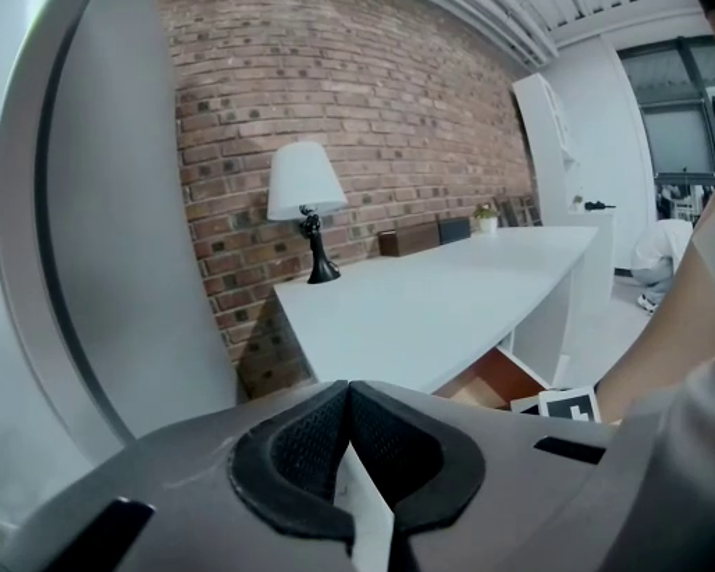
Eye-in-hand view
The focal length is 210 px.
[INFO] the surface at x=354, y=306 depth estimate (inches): 13.8
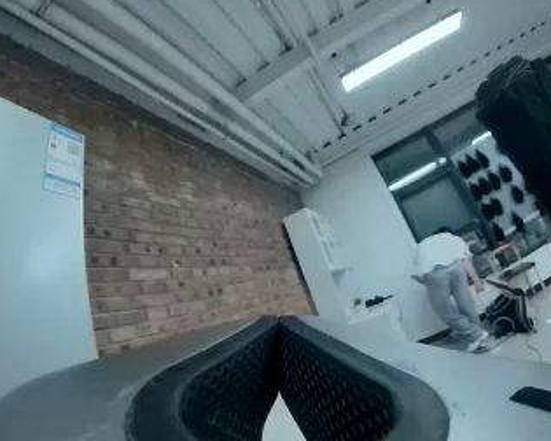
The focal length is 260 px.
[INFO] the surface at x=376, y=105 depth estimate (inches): 115.2
